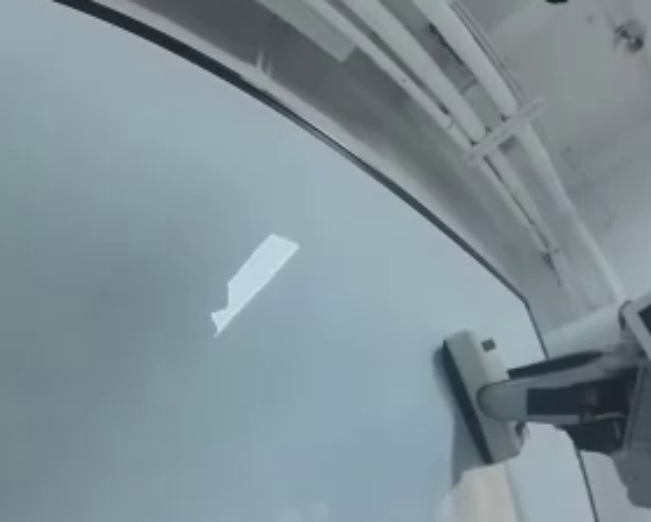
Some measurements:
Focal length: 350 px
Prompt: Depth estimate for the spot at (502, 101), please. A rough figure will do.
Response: Somewhere near 143 centimeters.

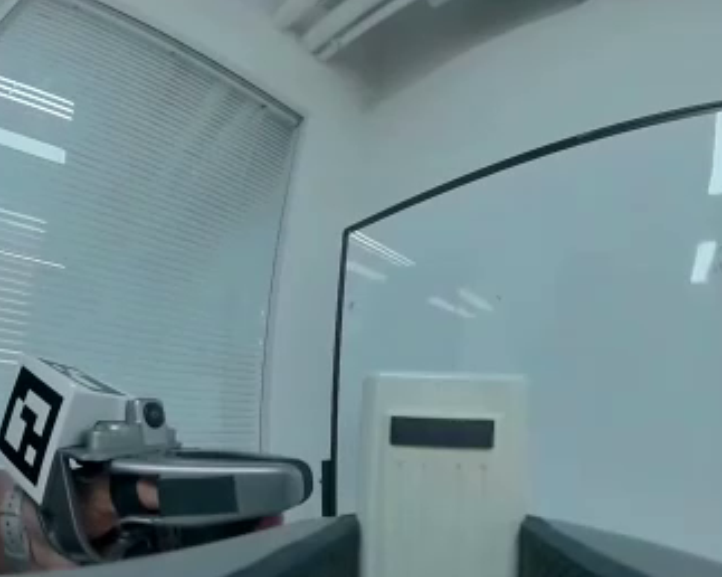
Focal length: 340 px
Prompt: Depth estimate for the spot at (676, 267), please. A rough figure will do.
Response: Somewhere near 34 centimeters.

